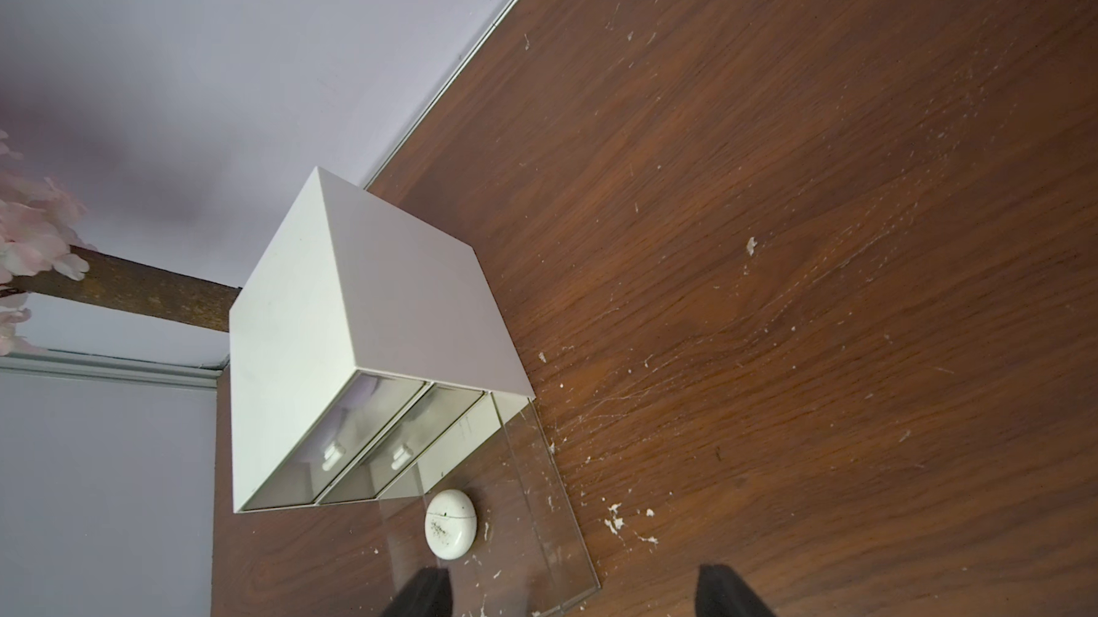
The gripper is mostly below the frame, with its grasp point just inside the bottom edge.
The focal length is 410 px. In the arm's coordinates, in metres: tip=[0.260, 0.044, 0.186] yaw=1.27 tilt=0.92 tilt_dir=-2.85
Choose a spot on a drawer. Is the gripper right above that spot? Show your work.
Drawer: at (539, 560)
Where the gripper would land: (743, 523)
Offset right in the image ~ -0.142 m
Offset up in the image ~ -0.034 m
Image right, in the arm's axes = (cos(yaw), sin(yaw)) = (cos(1.27), sin(1.27)) = (0.296, 0.955)
Image up, in the arm's axes = (-sin(yaw), cos(yaw)) = (-0.955, 0.296)
Move = offset right * image right + offset up * image up = -0.142 * (0.296, 0.955) + (-0.034) * (-0.955, 0.296) = (-0.010, -0.146) m
Target = tip + move = (0.260, 0.044) + (-0.010, -0.146) = (0.250, -0.102) m
Distance to move = sqrt((-0.010)**2 + (-0.146)**2) = 0.146 m
Lined up (within 0.02 m)? 0.146 >= 0.02, so no
